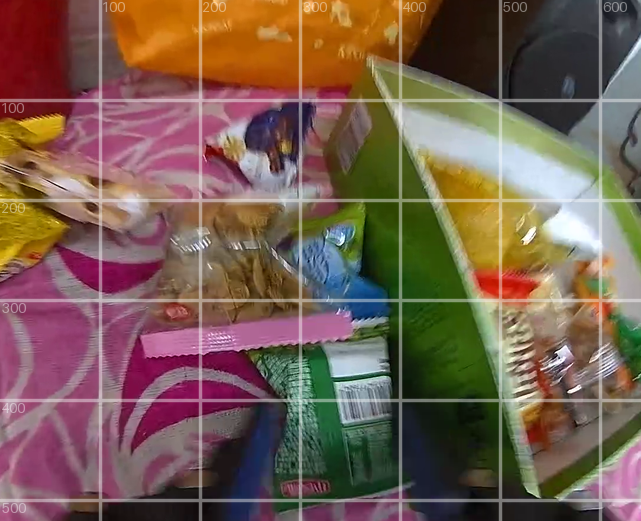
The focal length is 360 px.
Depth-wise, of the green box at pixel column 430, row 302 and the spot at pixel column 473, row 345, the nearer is the spot at pixel column 473, row 345.
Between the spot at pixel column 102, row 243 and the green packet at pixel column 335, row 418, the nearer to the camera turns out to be the green packet at pixel column 335, row 418.
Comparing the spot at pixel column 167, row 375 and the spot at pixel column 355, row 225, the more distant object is the spot at pixel column 355, row 225.
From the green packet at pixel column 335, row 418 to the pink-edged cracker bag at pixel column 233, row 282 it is 55 mm.
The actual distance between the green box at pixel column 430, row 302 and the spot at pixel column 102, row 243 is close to 138 mm.
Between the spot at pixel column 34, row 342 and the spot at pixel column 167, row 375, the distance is 59 mm.
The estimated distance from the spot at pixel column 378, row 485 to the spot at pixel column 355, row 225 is 107 mm.
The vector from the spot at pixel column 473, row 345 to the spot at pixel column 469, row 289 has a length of 17 mm.
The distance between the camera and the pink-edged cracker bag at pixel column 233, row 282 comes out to 116 mm.
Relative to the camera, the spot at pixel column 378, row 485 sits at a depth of 106 mm.
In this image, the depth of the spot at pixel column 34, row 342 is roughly 108 mm.
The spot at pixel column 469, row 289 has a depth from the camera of 104 mm.
